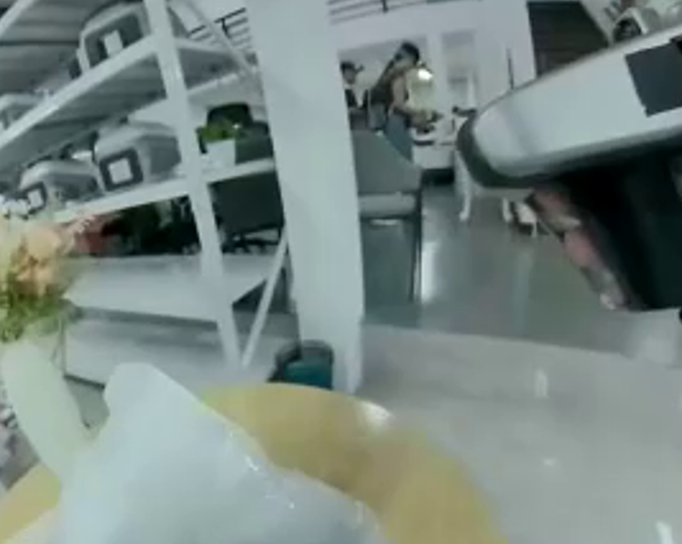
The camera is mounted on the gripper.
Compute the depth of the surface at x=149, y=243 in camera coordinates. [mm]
2205 mm or so.
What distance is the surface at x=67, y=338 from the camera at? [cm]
Around 214.9 cm.
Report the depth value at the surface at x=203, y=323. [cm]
Roughly 219.4 cm.
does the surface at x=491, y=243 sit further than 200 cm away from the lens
yes
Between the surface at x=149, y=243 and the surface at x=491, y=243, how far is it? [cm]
Close to 236.8 cm.
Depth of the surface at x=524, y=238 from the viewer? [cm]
Estimated at 313.9 cm.
